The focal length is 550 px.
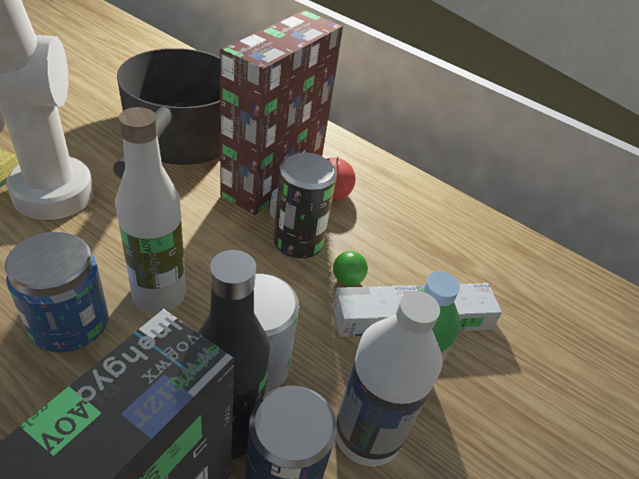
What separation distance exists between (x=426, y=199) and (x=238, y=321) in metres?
0.498

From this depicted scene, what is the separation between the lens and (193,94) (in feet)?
2.956

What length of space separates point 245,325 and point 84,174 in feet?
1.398

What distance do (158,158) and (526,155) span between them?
0.594 metres

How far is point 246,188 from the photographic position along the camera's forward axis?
722 millimetres

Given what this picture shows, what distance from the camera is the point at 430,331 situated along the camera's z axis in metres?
0.415

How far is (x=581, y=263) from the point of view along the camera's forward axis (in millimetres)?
759

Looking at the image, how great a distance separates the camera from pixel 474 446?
1.778 feet

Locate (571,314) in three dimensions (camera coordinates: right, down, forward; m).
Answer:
(0.320, 0.095, 0.687)

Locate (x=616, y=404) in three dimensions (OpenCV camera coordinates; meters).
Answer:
(0.330, 0.183, 0.598)

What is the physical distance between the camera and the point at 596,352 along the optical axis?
648 mm

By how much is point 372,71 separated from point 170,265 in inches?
21.97

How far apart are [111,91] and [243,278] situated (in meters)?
0.683

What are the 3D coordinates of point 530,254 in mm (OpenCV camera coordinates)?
(294, 21, 758)

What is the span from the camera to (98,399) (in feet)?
0.993

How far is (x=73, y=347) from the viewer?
21.80 inches

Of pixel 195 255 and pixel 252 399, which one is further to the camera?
pixel 195 255

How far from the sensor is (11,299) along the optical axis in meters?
0.598

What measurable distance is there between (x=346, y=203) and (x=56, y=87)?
389 mm
